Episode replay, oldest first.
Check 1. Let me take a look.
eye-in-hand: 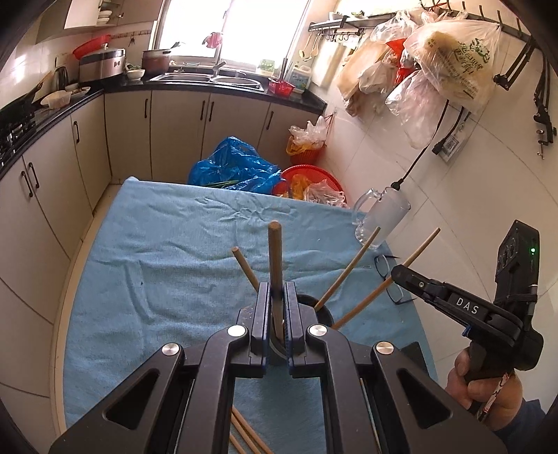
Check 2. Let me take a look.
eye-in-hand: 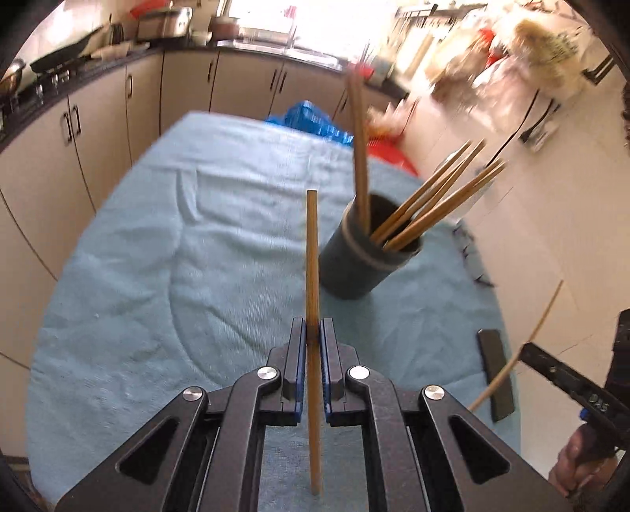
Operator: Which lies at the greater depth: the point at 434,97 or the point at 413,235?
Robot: the point at 434,97
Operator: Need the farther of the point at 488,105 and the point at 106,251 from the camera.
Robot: the point at 488,105
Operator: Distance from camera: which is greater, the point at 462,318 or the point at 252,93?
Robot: the point at 252,93
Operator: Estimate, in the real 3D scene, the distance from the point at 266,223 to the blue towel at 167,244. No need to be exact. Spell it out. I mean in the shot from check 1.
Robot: two hundred fifteen millimetres
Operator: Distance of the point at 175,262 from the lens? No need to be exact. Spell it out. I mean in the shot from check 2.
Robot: two hundred thirty-one millimetres
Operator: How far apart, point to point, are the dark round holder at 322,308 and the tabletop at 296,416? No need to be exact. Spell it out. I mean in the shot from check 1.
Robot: one hundred seventy-five millimetres
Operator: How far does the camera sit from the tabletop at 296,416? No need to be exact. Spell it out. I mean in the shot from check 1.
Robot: two hundred twenty-five millimetres
